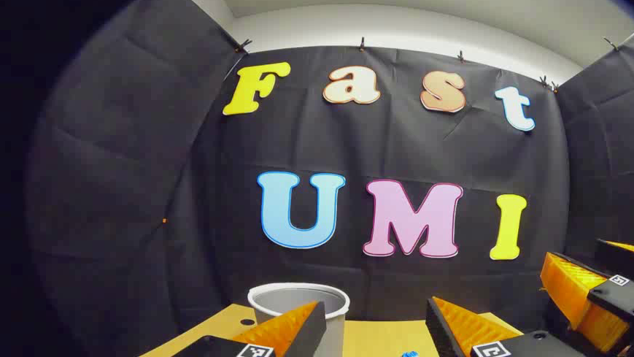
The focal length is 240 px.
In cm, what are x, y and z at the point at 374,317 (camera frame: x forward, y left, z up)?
(68.3, -18.2, -56.5)

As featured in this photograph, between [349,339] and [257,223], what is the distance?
0.554 metres

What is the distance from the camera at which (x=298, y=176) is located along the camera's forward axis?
0.810 m

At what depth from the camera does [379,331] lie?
631 millimetres

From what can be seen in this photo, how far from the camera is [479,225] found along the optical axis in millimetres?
662

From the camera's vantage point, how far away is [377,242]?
0.721 m

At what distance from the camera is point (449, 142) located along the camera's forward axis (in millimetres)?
743

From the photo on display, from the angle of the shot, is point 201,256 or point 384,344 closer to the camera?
point 384,344

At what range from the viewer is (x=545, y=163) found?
0.633 metres

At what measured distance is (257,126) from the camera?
870 mm

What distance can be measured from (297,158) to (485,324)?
785mm

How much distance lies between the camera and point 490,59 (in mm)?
788

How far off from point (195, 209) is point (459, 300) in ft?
3.572

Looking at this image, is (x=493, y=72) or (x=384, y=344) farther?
(x=493, y=72)

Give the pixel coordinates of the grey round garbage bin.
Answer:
[333,313]

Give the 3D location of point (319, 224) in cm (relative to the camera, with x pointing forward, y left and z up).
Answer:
(76.4, -0.4, -17.2)

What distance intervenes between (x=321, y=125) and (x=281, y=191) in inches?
11.79
